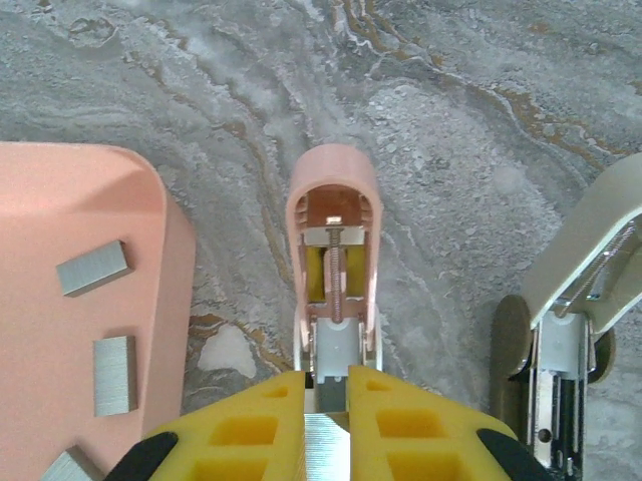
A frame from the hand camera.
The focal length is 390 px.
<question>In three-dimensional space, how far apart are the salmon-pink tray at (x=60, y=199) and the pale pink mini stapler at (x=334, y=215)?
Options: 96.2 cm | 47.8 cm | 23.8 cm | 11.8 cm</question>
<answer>11.8 cm</answer>
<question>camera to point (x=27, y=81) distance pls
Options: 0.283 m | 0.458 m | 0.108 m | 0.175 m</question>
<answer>0.175 m</answer>
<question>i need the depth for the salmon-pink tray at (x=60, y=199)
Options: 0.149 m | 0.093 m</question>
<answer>0.149 m</answer>
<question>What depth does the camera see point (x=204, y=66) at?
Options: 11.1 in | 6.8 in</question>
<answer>6.8 in</answer>
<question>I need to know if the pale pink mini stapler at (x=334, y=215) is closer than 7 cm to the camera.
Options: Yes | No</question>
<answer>No</answer>
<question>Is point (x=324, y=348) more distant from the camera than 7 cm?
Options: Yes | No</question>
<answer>Yes</answer>
